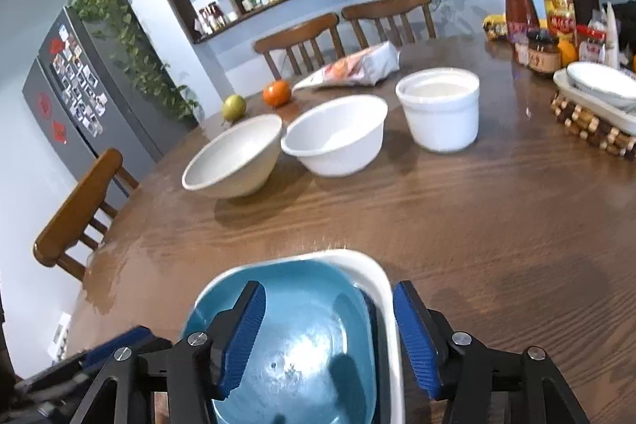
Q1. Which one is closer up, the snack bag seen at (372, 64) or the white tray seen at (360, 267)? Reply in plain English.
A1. Pretty sure it's the white tray.

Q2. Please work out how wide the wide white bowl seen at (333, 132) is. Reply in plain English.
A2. I'd estimate 8.8cm.

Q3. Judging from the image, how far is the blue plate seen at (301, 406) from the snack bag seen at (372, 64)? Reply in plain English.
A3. Looks like 45.8cm.

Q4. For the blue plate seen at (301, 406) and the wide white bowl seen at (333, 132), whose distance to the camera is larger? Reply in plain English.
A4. The wide white bowl.

